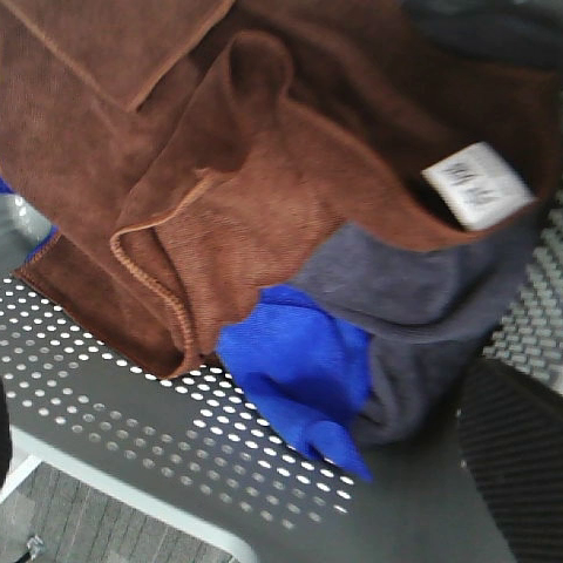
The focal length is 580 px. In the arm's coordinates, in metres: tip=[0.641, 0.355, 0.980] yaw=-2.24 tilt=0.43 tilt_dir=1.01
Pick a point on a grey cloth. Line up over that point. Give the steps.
Grey cloth: pixel (420, 305)
Going straight down, the gripper lands at: (378, 197)
Offset right in the picture ≈ 0.024 m
Offset up in the picture ≈ -0.053 m
Picture right, in the arm's axes = (cos(yaw), sin(yaw)) = (cos(-2.24), sin(-2.24)) = (-0.620, -0.784)
Picture up, in the arm's axes = (-sin(yaw), cos(yaw)) = (0.784, -0.620)
Move = offset right · picture right + offset up · picture up = 0.024 · (-0.620, -0.784) + (-0.053) · (0.784, -0.620) = (-0.056, 0.014) m
Target = tip + move = (0.641, 0.355) + (-0.056, 0.014) = (0.585, 0.369) m
Distance to move = √((-0.056)² + 0.014²) = 0.058 m
Lined up before moving (within 0.02 m)? 0.058 ≥ 0.02, so no
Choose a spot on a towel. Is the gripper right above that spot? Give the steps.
Towel: pixel (210, 153)
Going straight down, the gripper lands at: (378, 197)
Offset right in the picture ≈ -0.082 m
Offset up in the picture ≈ 0.012 m
Picture right, in the arm's axes = (cos(yaw), sin(yaw)) = (cos(-2.24), sin(-2.24)) = (-0.620, -0.784)
Picture up, in the arm's axes = (-sin(yaw), cos(yaw)) = (0.784, -0.620)
Move = offset right · picture right + offset up · picture up = -0.082 · (-0.620, -0.784) + 0.012 · (0.784, -0.620) = (0.060, 0.057) m
Target = tip + move = (0.641, 0.355) + (0.060, 0.057) = (0.701, 0.412) m
Distance to move = √(0.060² + 0.057²) = 0.083 m
Lined up (within 0.02 m)? 0.083 ≥ 0.02, so no
